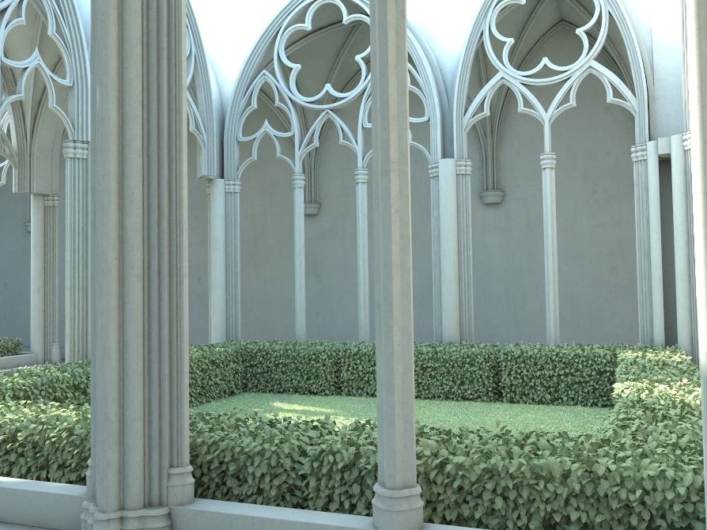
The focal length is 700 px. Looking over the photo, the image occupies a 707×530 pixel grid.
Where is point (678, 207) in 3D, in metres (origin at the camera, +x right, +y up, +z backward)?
(4.81, 0.85, -10.39)

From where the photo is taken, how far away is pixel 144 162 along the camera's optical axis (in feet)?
13.7

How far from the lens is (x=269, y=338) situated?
18.2 m

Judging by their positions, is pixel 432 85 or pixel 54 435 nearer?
pixel 54 435

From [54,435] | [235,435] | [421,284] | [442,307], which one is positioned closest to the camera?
[235,435]

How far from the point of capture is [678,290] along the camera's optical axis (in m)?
10.4

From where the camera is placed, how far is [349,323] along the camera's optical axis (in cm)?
1736

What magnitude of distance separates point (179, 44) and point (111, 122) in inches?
25.4

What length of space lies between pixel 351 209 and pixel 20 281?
1095 centimetres

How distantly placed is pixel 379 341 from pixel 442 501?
1034 millimetres

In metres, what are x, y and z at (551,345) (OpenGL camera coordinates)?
(3.12, -1.26, -11.07)

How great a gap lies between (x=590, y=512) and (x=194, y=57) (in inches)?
448

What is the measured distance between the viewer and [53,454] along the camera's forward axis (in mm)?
5004

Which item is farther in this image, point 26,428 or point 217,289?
point 217,289

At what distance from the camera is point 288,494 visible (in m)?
4.32

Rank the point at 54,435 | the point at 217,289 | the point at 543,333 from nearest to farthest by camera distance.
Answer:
the point at 54,435
the point at 217,289
the point at 543,333

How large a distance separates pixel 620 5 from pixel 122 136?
965 cm

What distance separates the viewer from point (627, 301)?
1506 cm

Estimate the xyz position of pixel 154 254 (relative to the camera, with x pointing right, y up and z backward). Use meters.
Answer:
(-1.18, 0.06, -4.17)

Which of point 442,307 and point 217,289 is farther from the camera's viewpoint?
point 217,289

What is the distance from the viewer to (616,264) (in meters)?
15.2

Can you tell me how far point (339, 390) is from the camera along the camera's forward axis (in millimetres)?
11811

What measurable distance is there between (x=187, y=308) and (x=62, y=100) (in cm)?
1296
